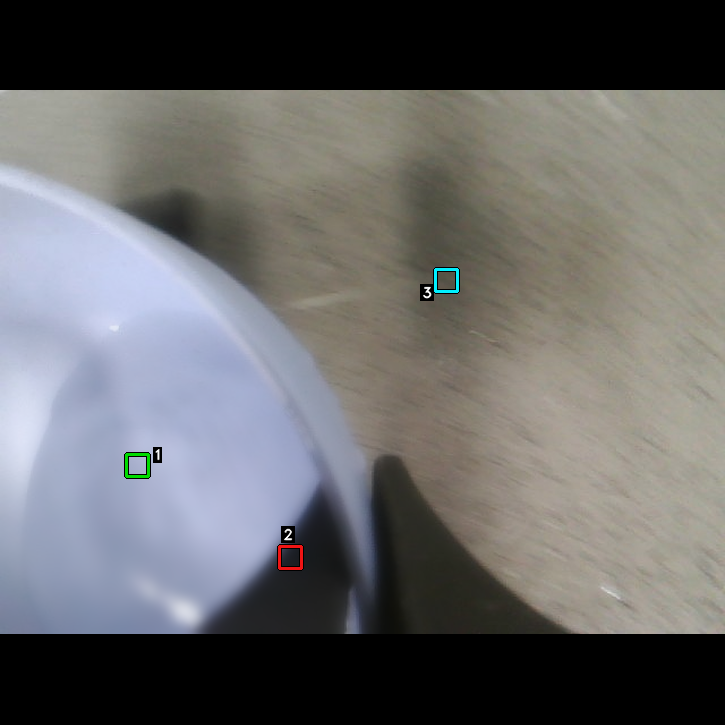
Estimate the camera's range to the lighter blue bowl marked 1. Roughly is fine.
16 cm.

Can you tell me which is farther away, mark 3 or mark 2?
Mark 3.

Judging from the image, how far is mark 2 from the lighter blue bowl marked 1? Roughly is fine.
9 cm.

